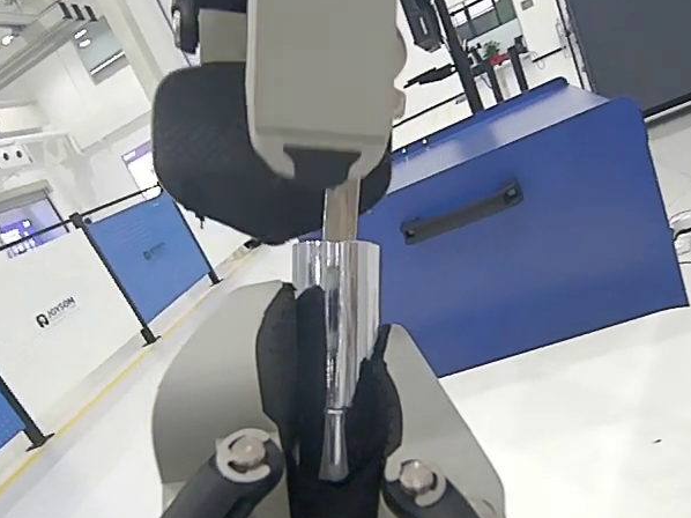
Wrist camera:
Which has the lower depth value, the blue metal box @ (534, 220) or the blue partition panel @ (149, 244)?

blue metal box

